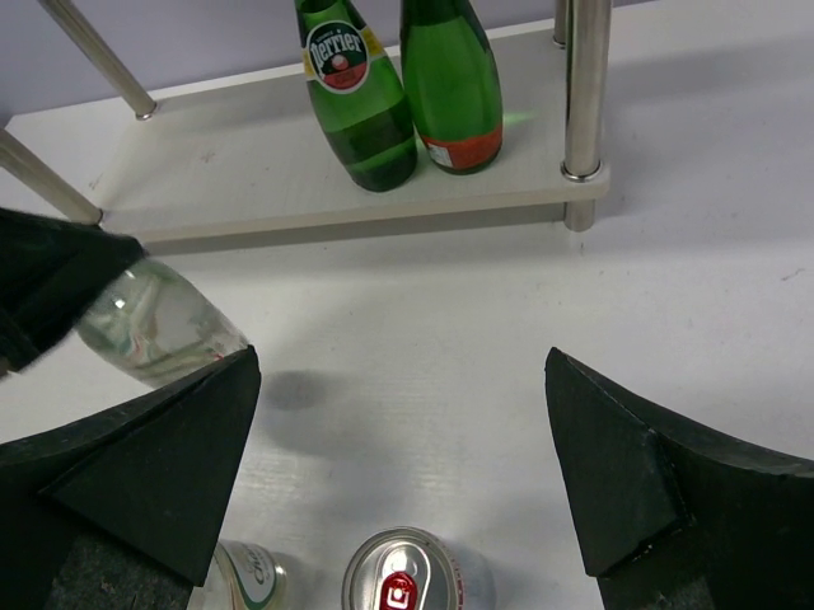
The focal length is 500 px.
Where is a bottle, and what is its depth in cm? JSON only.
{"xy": [354, 85], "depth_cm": 32.9}
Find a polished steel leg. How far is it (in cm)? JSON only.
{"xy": [111, 66], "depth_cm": 51.2}
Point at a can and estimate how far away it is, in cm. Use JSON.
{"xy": [402, 571], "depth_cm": 21.0}
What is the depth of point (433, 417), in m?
0.38
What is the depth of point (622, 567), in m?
0.09
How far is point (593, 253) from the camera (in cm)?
41.2
